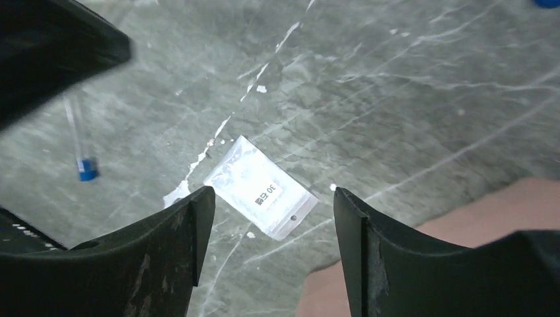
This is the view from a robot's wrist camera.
<question>Dragging the mouse pointer from the white packet near <249, 181> to the small blue cap near <86, 164> in this image, which way would it move, left or right?</question>
<answer>Left</answer>
<question>Cutting a strip off one side of this photo to lose the white packet near <249, 181> but keep the small blue cap near <86, 164>, which side should I cut, right or left?</question>
<answer>Right</answer>
